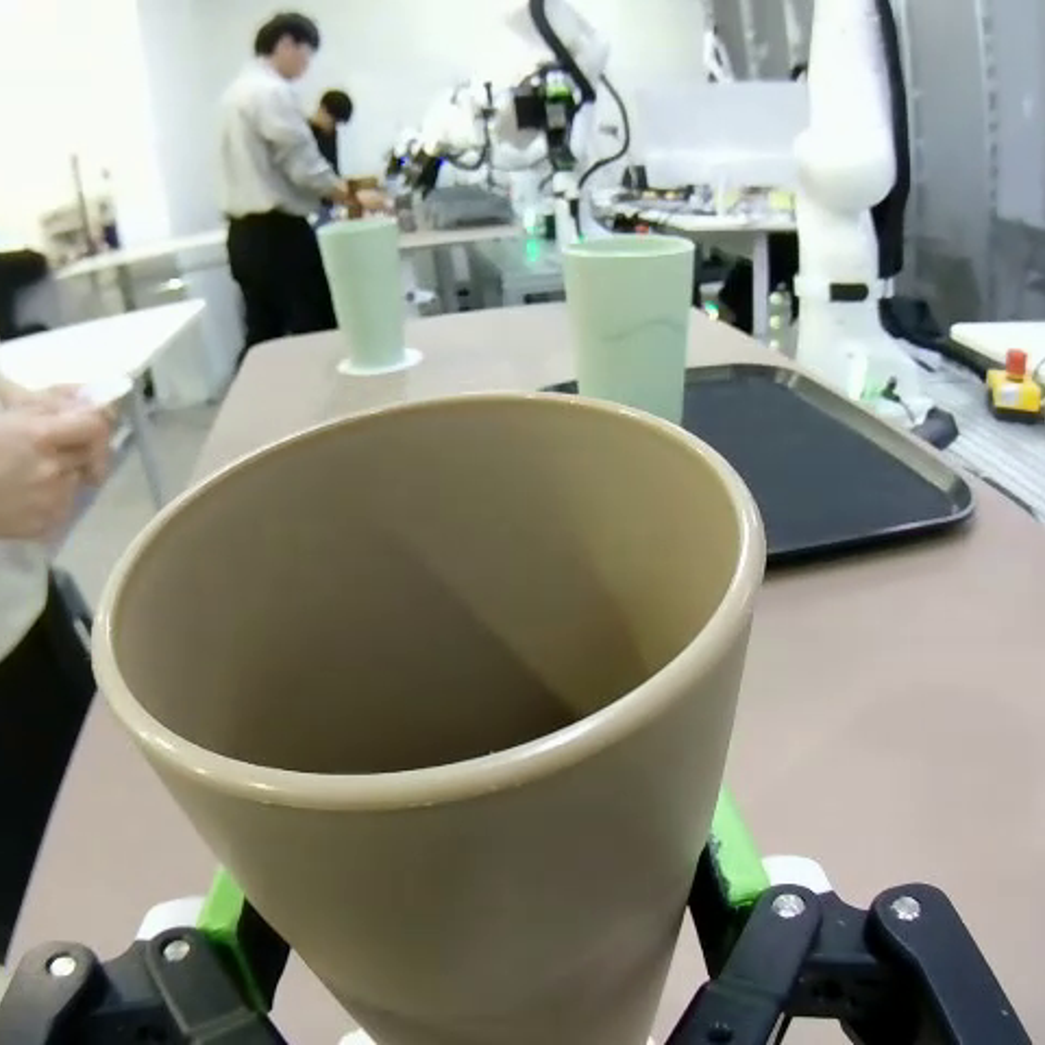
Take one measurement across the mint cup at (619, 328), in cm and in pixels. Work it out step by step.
Actual size ≈ 7.2 cm
Edge pixels: (575, 328), (686, 328)
Size in pixels = 686 - 575 = 111 px
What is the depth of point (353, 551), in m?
0.12
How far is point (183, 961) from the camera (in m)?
0.09
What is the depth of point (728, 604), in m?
0.07
